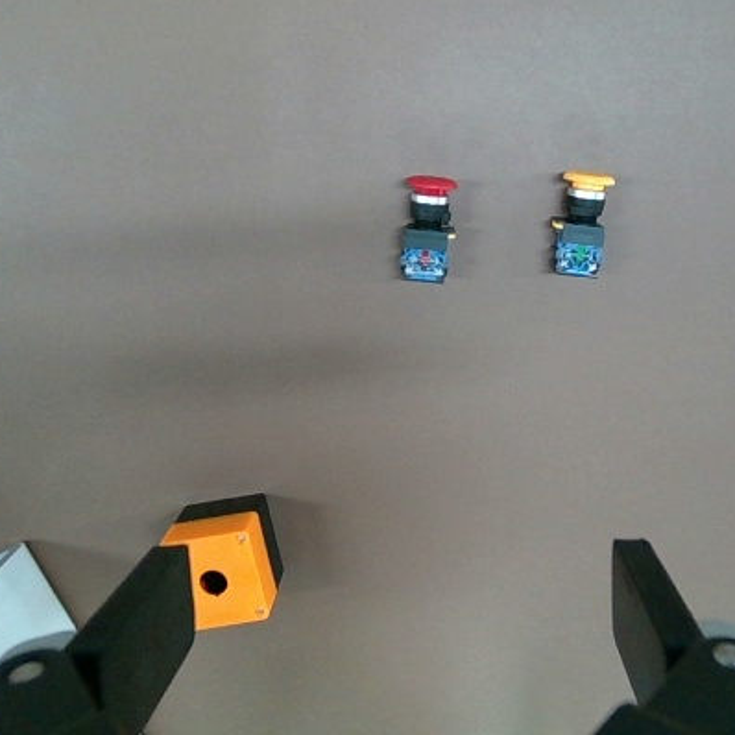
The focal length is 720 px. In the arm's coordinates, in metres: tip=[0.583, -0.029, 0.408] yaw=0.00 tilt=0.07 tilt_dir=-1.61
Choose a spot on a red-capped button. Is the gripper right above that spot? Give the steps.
Red-capped button: at (431, 185)
Where the gripper would land: (431, 281)
Gap right in the picture ≈ 0.001 m
Gap up in the picture ≈ 0.072 m
Picture right, in the arm's axes = (cos(yaw), sin(yaw)) = (cos(0.00), sin(0.00)) = (1.000, 0.000)
Picture up, in the arm's axes = (-sin(yaw), cos(yaw)) = (0.000, 1.000)
Move = gap right · picture right + gap up · picture up = 0.001 · (1.000, 0.000) + 0.072 · (0.000, 1.000) = (0.001, 0.072) m
Target = tip + move = (0.583, -0.029) + (0.001, 0.072) = (0.584, 0.043) m
Distance to move = √(0.001² + 0.072²) = 0.072 m
Lined up (within 0.02 m)? 0.072 ≥ 0.02, so no
